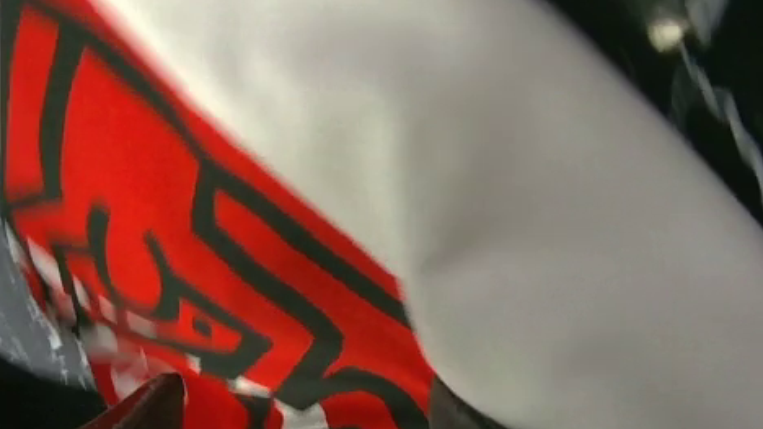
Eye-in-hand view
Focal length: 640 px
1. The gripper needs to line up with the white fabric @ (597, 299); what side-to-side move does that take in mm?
45 mm to the right.
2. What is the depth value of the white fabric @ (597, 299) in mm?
97 mm.
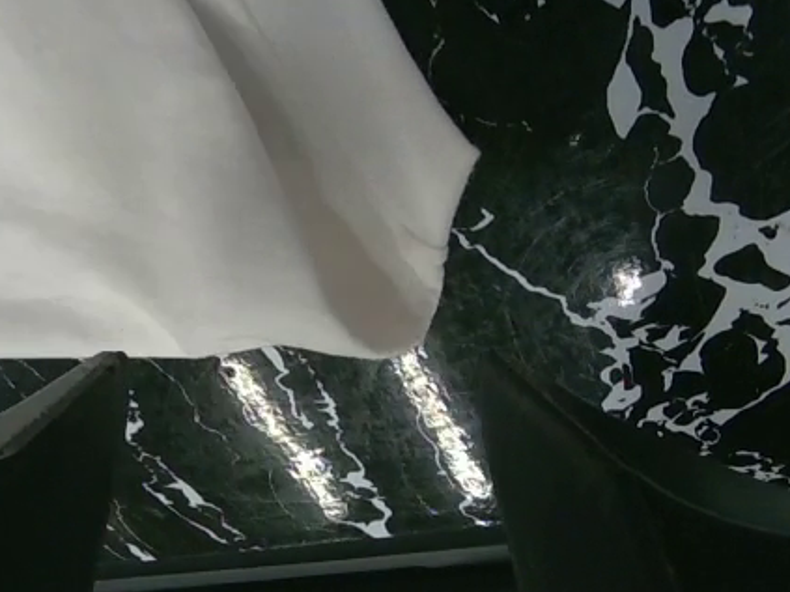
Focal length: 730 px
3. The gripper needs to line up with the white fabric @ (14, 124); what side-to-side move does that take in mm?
68 mm to the left.
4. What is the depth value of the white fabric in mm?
172 mm.
